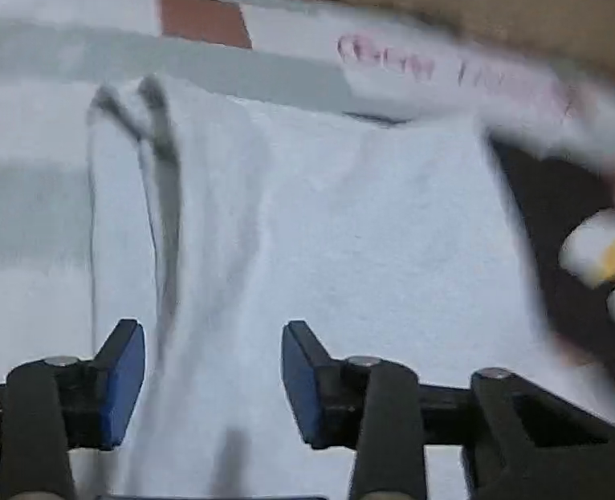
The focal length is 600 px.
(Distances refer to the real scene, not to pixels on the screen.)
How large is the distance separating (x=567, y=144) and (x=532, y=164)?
0.264 ft

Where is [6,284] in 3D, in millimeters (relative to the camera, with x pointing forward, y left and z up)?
(248, 134, -17)

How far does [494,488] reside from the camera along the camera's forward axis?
0.226 feet

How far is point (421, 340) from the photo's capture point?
0.315 metres

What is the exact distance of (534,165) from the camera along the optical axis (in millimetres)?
479

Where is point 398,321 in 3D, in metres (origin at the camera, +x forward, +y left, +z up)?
(0.318, -0.049, -0.038)

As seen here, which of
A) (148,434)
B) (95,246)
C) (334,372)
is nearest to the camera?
(334,372)

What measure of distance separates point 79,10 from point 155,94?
0.111 m

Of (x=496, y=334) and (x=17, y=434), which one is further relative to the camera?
(x=496, y=334)

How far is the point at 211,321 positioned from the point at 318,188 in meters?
0.119

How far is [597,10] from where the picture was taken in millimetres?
617

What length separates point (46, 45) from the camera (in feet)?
1.158

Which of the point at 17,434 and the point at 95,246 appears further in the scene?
the point at 95,246

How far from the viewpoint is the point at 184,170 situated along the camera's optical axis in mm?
317

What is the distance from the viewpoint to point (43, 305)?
25.0 cm

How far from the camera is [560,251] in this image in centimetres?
42.0

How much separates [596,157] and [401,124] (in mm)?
248

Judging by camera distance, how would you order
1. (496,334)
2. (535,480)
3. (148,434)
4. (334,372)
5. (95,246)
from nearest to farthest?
(535,480) < (334,372) < (148,434) < (95,246) < (496,334)

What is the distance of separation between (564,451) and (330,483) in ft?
0.616

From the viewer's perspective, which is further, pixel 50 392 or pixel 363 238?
pixel 363 238

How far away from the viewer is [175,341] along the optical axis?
26.6cm

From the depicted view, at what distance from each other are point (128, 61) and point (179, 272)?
0.169 m

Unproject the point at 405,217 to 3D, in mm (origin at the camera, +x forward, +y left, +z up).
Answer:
(370, -60, 20)
